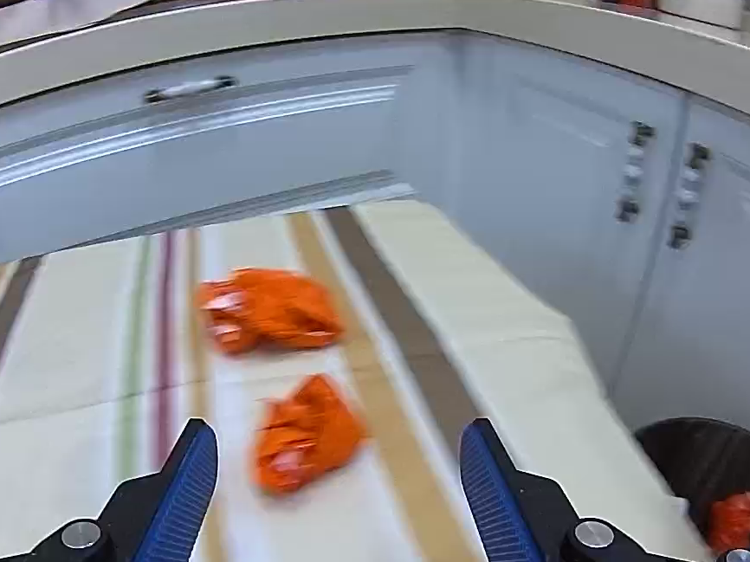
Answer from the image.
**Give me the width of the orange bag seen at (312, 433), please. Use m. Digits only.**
0.048

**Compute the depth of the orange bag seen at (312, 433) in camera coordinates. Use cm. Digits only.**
22.8

